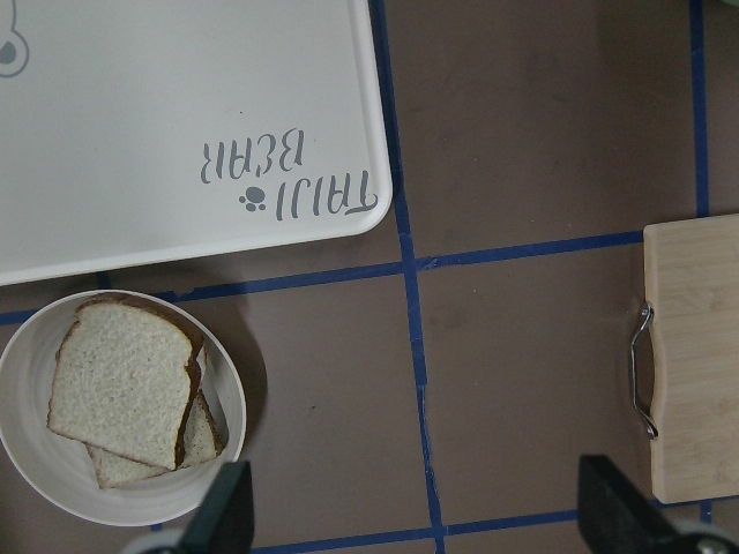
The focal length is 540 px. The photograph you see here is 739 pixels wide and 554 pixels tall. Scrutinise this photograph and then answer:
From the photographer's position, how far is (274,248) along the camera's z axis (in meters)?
0.427

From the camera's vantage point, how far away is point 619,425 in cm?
45.4

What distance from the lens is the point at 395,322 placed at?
1.434 feet

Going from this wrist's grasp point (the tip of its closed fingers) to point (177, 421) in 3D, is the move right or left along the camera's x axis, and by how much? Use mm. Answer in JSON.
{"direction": "left", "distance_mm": 160}

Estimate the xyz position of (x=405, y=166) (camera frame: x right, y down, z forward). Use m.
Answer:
(0.027, -0.087, 0.416)

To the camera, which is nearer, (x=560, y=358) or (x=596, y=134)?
(x=596, y=134)

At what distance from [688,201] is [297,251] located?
1.024 ft

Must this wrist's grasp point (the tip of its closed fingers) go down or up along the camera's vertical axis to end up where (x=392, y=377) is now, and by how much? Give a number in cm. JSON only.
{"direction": "down", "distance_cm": 2.5}

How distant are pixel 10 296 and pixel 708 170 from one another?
56.7 centimetres

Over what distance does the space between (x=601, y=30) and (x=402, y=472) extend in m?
0.386

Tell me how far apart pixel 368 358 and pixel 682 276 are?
0.837ft

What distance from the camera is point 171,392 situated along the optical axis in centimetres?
40.4

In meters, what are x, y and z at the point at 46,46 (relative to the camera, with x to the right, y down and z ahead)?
(-0.243, -0.174, 0.399)

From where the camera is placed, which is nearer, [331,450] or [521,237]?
[521,237]

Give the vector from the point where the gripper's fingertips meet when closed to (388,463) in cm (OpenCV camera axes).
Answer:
(0.3, 10.0, 29.8)

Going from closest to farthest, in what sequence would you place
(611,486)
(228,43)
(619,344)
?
(611,486) → (228,43) → (619,344)

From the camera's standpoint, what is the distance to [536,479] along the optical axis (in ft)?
1.515

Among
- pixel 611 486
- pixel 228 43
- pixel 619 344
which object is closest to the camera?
pixel 611 486

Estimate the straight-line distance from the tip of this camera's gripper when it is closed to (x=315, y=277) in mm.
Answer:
282

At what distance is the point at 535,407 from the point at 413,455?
11.0 cm

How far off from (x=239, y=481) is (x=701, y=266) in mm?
408

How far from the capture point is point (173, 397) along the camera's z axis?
0.405m

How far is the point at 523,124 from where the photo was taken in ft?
1.350

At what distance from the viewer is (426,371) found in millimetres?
444

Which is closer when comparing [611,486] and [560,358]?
[611,486]

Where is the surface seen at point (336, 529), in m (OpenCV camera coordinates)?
(-0.030, 0.219, 0.468)

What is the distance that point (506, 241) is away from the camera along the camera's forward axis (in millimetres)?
427
